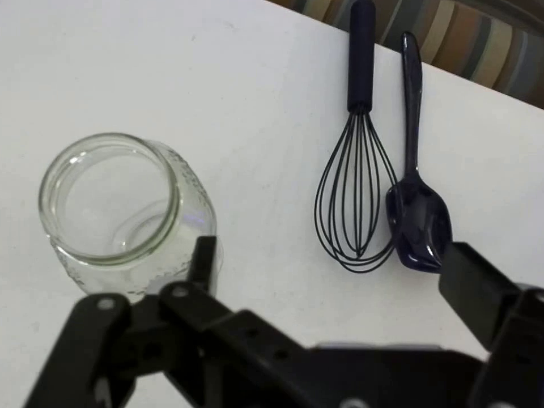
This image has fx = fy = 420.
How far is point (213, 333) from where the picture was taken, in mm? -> Around 91 mm.
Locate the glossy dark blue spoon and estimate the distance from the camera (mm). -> (421, 221), 324 mm
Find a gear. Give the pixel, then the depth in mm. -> This photo doesn't show any gear.
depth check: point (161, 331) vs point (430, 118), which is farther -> That's point (430, 118).
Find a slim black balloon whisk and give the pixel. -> (360, 117)
